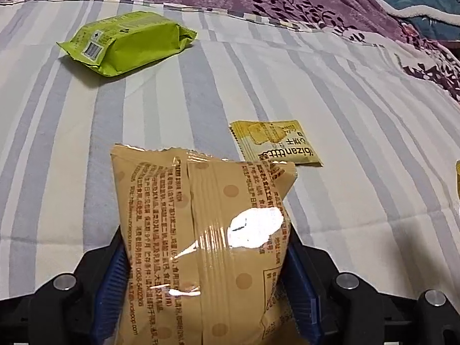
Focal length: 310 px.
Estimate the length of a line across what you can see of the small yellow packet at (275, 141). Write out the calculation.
Physical size ≈ 6.9 cm
Edge pixels: (234, 139), (311, 143)
Size in pixels = √((311 − 234)² + (143 − 139)²) = 77 px
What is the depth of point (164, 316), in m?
0.08
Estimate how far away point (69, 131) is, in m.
0.24
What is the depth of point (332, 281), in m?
0.07
